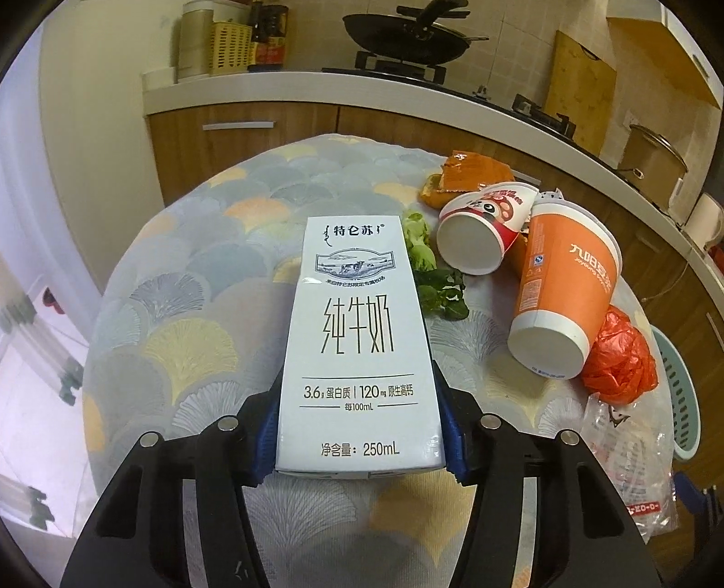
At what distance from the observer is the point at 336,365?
3.73 inches

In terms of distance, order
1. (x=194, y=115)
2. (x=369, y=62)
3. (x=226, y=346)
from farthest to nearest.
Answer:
(x=369, y=62), (x=194, y=115), (x=226, y=346)

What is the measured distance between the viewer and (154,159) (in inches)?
16.75

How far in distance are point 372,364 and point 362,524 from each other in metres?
0.07

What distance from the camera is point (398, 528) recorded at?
89 mm

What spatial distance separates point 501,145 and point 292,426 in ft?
1.62

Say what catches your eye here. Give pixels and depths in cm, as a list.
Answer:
- orange wrapper (471, 175): 23.9 cm
- red-and-white cup (480, 232): 16.9 cm
- white milk carton (356, 344): 10.1 cm

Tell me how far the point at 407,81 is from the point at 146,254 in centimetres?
50.3

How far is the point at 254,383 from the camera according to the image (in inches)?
4.96

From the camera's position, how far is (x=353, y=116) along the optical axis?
15.14 inches

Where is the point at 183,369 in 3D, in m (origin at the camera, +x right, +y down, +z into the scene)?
(-0.093, 0.039, 0.121)

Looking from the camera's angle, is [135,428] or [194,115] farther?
[194,115]

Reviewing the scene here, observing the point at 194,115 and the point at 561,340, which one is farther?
the point at 194,115

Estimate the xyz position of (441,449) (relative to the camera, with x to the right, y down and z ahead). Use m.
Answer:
(0.025, 0.048, 0.076)

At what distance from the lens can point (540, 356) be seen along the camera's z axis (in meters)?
0.14

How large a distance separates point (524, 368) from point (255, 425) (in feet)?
0.53

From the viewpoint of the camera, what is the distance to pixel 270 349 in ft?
0.46

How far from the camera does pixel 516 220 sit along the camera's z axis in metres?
0.17
